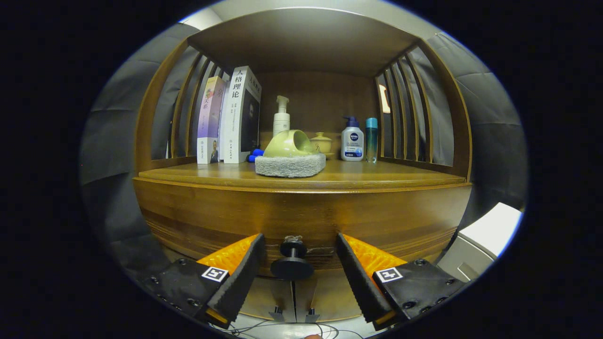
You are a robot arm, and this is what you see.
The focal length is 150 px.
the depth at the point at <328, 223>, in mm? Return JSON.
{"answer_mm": 141}
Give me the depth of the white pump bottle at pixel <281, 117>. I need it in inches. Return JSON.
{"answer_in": 14.1}
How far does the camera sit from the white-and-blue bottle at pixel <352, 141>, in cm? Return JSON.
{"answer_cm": 38.0}
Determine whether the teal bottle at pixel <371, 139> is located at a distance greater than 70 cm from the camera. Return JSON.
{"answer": false}
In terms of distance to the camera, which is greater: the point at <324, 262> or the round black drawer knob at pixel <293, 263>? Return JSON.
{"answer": "point at <324, 262>"}
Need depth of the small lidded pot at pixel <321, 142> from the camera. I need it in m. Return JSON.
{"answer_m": 0.375}
